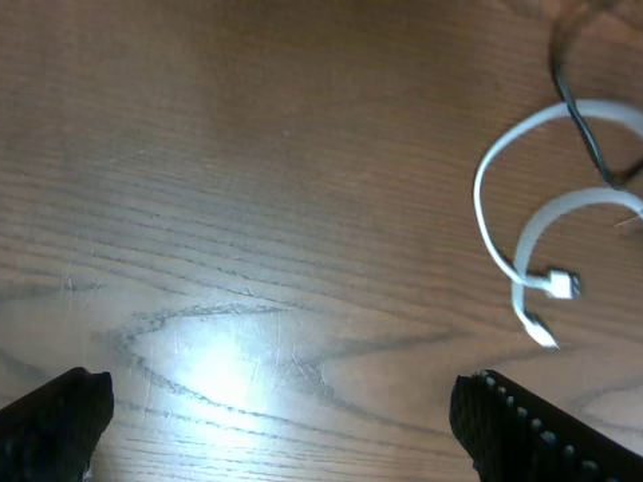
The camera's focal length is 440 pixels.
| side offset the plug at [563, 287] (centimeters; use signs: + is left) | -17.7 |
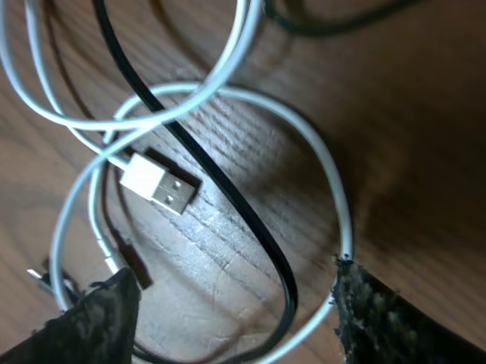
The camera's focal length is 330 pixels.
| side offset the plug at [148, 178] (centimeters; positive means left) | 2.9 |
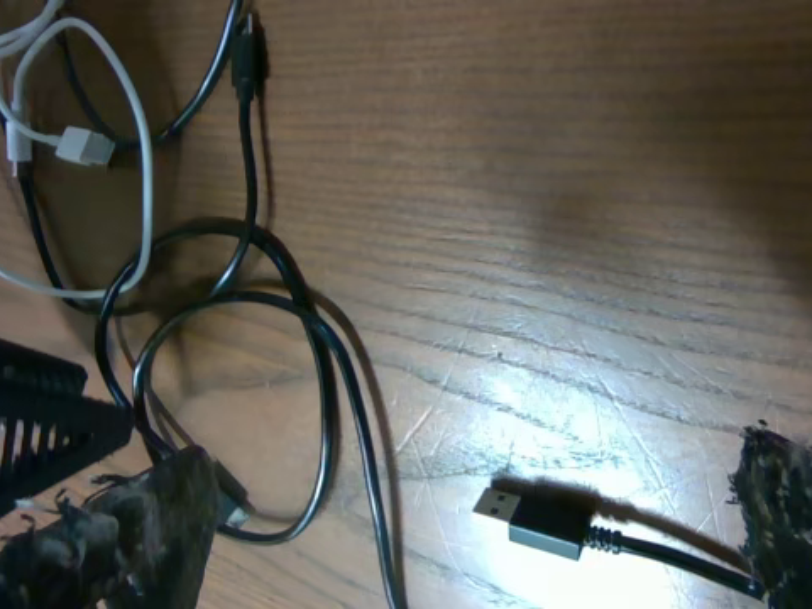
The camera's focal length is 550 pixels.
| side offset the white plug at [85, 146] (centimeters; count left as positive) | 15.1 |
